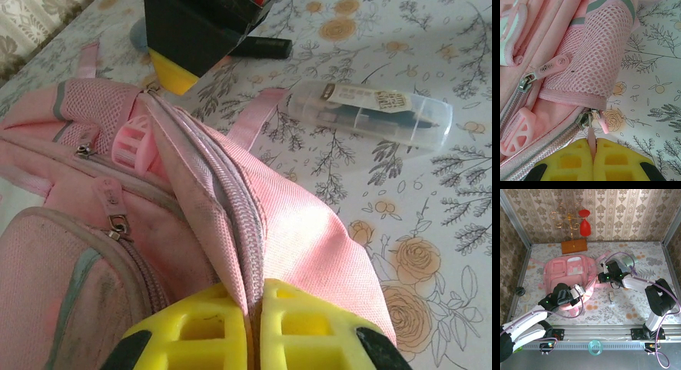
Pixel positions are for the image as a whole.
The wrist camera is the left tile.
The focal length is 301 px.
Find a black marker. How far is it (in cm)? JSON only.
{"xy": [261, 47], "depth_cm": 32.8}
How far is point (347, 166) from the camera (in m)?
0.245
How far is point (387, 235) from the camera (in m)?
0.211
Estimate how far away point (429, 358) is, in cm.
17.1
